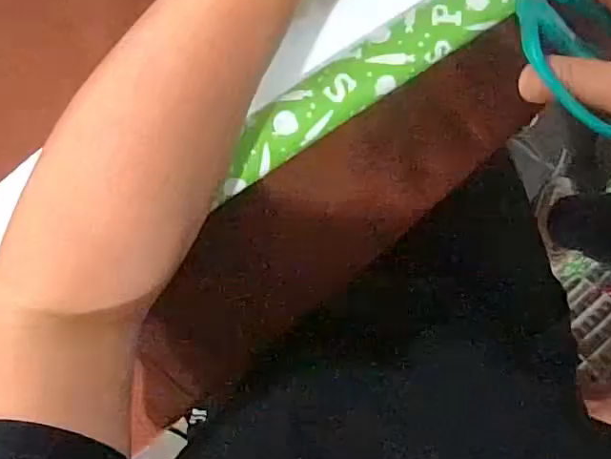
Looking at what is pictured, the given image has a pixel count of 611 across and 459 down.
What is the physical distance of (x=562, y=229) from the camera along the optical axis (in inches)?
43.54

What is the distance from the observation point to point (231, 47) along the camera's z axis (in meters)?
0.215

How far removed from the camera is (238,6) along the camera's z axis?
20.5 centimetres

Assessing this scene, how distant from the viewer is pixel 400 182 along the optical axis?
327mm

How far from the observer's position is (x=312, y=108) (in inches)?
11.30

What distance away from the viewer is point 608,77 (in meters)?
0.226

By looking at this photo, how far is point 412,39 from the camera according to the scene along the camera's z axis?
27.8cm

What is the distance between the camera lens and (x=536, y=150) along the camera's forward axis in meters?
1.083

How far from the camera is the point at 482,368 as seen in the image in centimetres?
39.1
